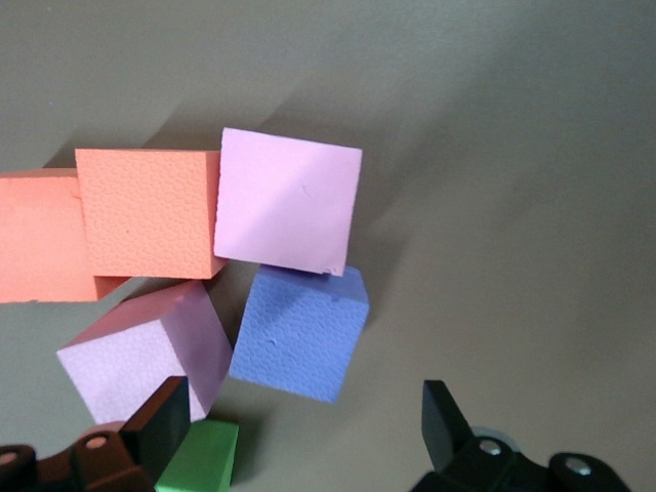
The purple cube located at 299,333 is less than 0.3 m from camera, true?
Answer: Yes.
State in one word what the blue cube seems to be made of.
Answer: Foam
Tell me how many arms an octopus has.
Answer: An octopus has eight arms.
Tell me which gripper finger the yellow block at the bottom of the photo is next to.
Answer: The block at the bottom is green, not yellow, and it's next to the left gripper finger.
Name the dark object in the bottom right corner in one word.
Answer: Gripper
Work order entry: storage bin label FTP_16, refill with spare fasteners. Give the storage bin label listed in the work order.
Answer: The storage bin label is FTP_16.
